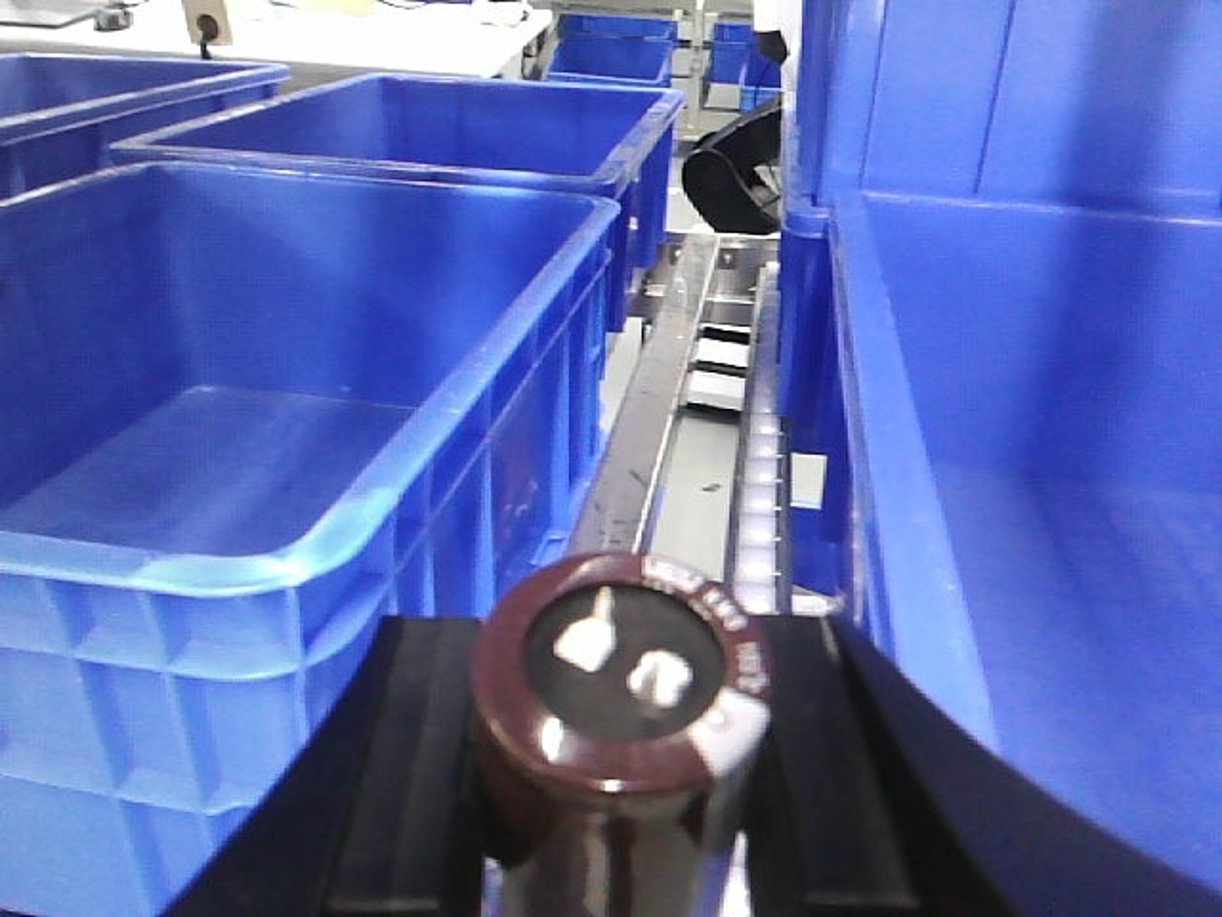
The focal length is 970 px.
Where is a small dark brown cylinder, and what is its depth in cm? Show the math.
Position in the image: (621, 669)
Opposite edges: (480, 735), (760, 735)
Size in pixels = 760 - 480 = 280 px
Actual size: about 2.5 cm
Distance from the camera = focal length * actual size / size in pixels = 970 * 2.5 / 280 = 8.7 cm
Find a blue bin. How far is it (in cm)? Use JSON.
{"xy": [294, 421], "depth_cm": 64.2}
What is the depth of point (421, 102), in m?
1.009
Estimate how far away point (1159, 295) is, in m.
0.532
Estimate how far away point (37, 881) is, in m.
0.296
